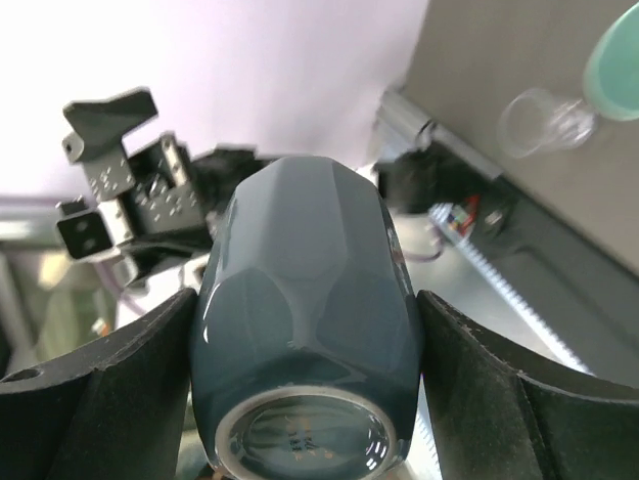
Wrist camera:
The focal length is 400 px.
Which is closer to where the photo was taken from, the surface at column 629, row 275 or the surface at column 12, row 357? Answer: Of the surface at column 629, row 275 and the surface at column 12, row 357, the lower depth value goes to the surface at column 629, row 275.
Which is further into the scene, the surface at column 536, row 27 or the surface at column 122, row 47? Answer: From the camera's viewpoint, the farther of the surface at column 536, row 27 and the surface at column 122, row 47 is the surface at column 122, row 47.
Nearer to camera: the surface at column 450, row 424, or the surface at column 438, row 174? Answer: In this photo, of the surface at column 450, row 424 and the surface at column 438, row 174, the one closer to the camera is the surface at column 450, row 424.
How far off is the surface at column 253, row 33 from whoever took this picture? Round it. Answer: The estimated depth of the surface at column 253, row 33 from the camera is 27 inches.
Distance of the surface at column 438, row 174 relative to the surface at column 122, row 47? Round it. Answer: The Euclidean distance from the surface at column 122, row 47 to the surface at column 438, row 174 measures 21 inches.
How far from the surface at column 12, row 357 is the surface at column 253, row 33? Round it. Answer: In the real scene, the surface at column 253, row 33 and the surface at column 12, row 357 are separated by 170 inches, point to point.
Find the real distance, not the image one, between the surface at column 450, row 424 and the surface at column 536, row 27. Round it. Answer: The surface at column 536, row 27 lies at a distance from the surface at column 450, row 424 of about 21 inches.
